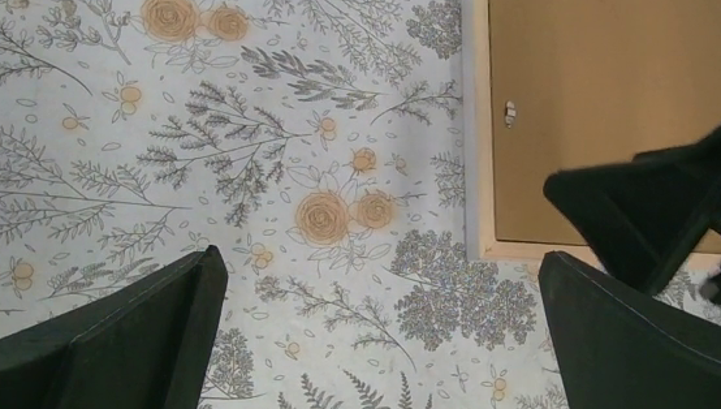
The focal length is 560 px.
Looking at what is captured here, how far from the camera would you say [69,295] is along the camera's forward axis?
14.04 inches

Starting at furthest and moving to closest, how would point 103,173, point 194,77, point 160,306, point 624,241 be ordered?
point 194,77, point 103,173, point 624,241, point 160,306

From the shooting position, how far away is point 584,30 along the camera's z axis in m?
0.51

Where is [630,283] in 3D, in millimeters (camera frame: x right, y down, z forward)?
(123, 36, 249)

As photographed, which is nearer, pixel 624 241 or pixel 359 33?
pixel 624 241

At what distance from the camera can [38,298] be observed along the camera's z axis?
13.83 inches

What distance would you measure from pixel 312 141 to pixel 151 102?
0.12 meters

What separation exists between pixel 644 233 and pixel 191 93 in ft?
1.00

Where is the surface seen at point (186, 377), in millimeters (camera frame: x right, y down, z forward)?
(-38, 38, 126)

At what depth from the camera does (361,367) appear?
40.1cm

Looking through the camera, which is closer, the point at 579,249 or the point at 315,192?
the point at 315,192

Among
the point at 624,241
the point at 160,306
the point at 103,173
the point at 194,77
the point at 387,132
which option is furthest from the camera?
the point at 387,132

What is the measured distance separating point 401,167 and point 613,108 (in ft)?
0.72

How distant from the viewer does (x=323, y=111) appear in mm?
426

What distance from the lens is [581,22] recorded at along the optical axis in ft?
1.66

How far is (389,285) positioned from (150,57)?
9.27 inches

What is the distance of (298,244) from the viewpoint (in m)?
0.40

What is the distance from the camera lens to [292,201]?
0.41 metres

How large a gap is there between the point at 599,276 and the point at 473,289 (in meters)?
0.33

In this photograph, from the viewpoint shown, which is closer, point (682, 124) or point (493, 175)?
point (493, 175)

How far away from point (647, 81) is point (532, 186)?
0.18m

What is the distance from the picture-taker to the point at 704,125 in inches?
20.80

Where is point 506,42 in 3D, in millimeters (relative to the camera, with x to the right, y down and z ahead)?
(126, -139, 470)
